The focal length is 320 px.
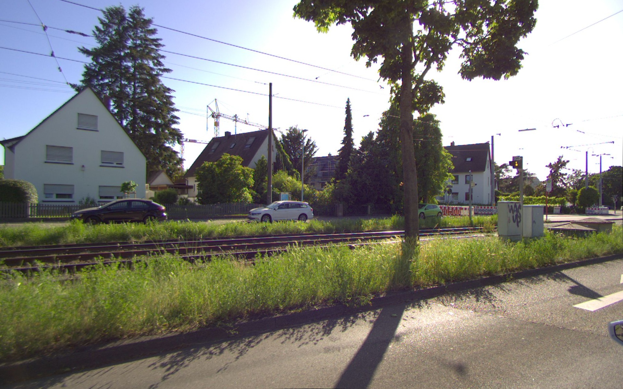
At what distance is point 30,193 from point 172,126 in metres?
33.6

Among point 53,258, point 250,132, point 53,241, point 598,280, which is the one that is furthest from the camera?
point 250,132

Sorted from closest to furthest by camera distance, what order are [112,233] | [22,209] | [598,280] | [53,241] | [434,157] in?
[598,280] < [53,241] < [112,233] < [22,209] < [434,157]

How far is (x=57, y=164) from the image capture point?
940 inches

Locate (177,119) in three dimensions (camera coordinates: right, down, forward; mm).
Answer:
(-20695, -11187, 48296)

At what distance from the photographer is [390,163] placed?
115ft

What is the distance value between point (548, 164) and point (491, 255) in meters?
70.0

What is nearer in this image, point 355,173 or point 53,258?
point 53,258

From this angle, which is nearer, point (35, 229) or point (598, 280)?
point (598, 280)

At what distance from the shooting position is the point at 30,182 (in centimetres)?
1893

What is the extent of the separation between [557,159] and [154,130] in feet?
227

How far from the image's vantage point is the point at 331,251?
6740 millimetres

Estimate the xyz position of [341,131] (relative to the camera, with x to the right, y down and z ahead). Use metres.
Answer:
(3.69, -8.50, 43.34)

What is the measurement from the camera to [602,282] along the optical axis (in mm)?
5827

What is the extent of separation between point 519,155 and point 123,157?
91.0 feet

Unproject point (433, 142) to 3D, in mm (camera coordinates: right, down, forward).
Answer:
(12457, -5514, 33442)

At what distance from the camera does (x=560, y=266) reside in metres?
7.00

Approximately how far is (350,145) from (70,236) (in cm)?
3611

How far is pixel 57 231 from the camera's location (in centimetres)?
1028

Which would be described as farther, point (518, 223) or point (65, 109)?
point (65, 109)

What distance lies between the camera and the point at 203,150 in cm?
4397

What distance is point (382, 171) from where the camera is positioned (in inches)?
1250

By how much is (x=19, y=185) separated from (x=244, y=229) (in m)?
14.9
